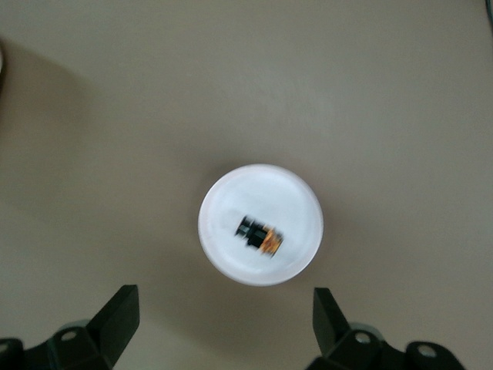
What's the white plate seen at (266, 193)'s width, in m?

~0.183 meters

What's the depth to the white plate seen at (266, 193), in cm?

~44.1 centimeters

